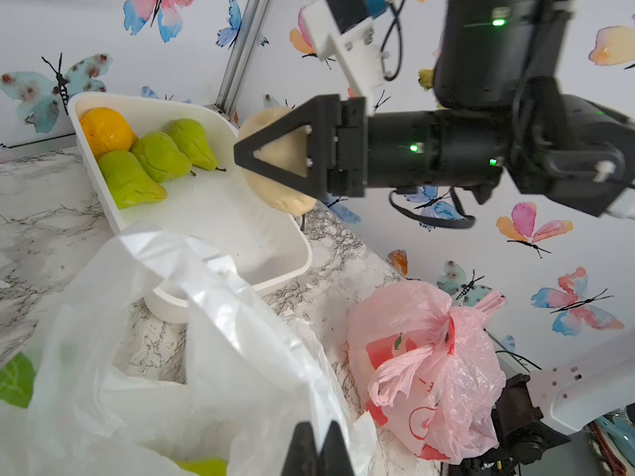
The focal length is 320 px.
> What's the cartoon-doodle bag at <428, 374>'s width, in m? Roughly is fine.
0.20 m
